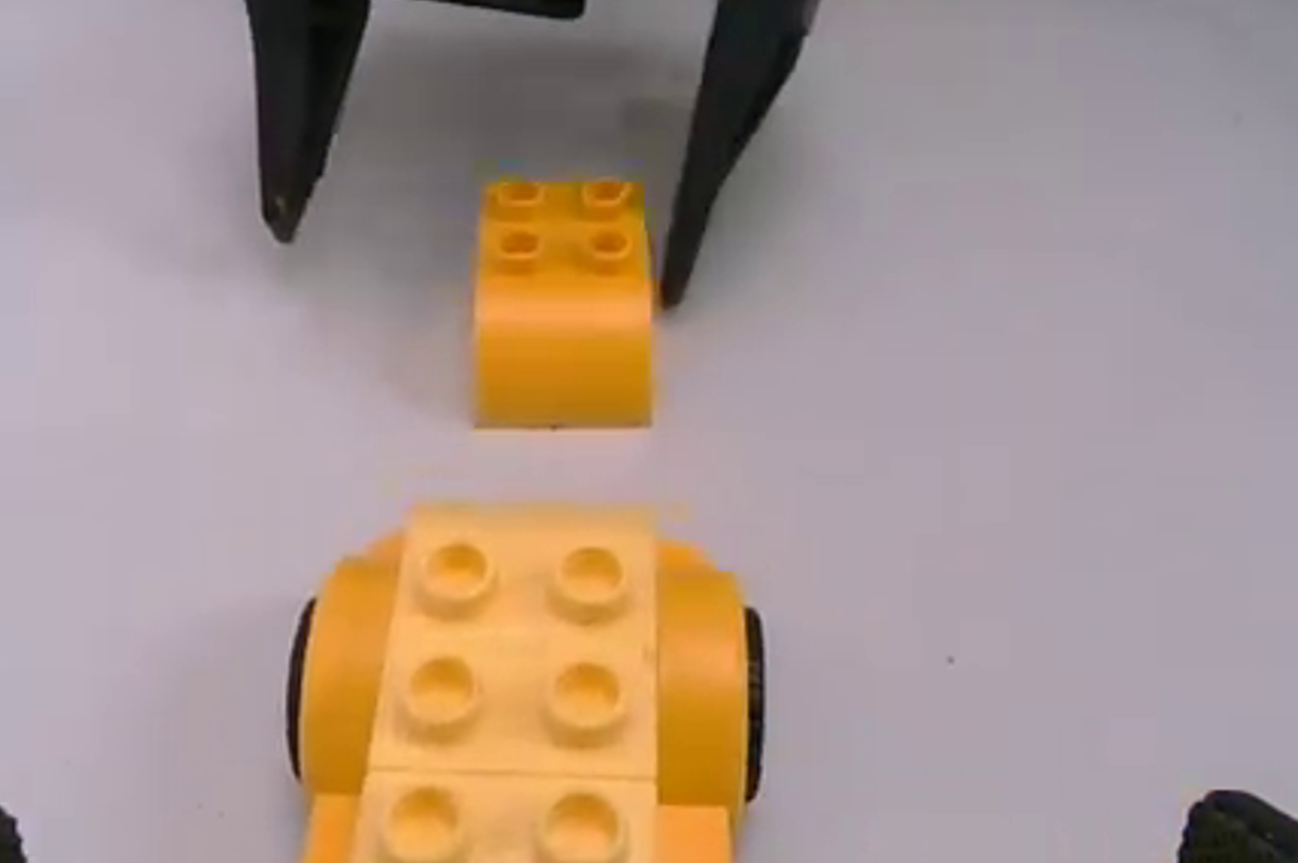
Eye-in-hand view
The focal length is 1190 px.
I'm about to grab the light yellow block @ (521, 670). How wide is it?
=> Somewhere near 3 centimetres.
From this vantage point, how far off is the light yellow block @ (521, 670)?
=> About 14 centimetres.
